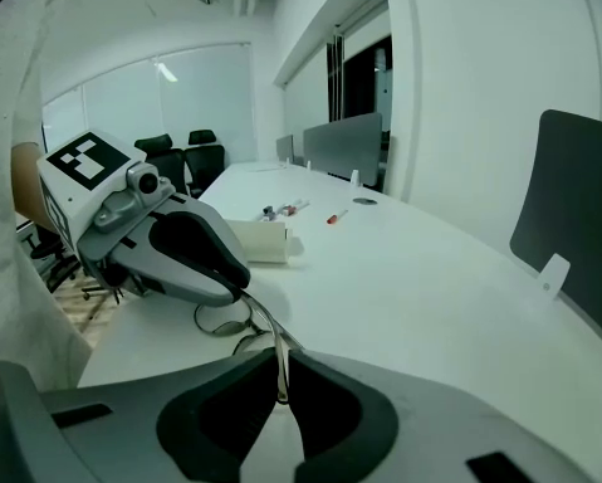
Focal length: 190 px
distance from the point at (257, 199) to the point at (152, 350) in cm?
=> About 47.4cm.
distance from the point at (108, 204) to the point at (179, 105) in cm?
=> About 269.4cm.
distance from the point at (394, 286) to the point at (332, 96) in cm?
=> About 152.1cm.
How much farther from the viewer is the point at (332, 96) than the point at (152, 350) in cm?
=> About 110.7cm.
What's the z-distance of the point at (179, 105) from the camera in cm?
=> About 177.4cm.
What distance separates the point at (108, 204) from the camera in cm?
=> About 9.8cm.
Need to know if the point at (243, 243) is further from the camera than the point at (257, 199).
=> Nope.
